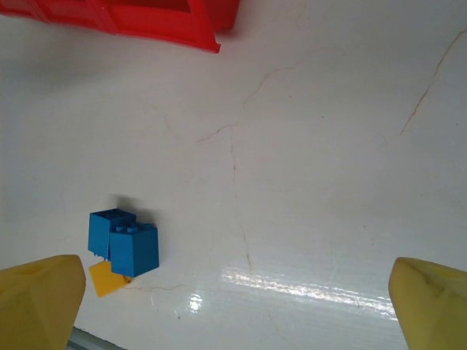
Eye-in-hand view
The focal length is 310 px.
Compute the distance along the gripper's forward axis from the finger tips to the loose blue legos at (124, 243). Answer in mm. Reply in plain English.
Ignoring sideways offset, the loose blue legos at (124, 243) is ahead of the fingertips along the gripper's axis by 146 millimeters.
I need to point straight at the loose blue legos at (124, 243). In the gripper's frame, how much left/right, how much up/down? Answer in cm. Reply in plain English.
The alignment correction needed for the loose blue legos at (124, 243) in the gripper frame is 10.1 centimeters left and 12.1 centimeters down.
